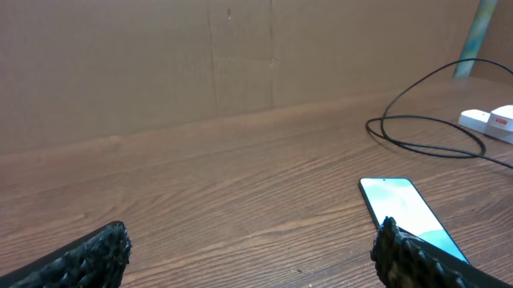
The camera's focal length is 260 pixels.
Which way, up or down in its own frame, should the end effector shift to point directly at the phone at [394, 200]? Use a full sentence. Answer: For pointing at the phone at [394, 200], the required vertical shift in the gripper's frame is down.
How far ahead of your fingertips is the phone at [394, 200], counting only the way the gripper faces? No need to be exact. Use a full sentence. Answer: In the pointing direction, the distance still to close between the jaws and the phone at [394, 200] is 210 mm.
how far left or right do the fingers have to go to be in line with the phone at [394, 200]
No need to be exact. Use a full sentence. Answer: The off-center distance of the phone at [394, 200] from the gripper centerline is 185 mm to the right.
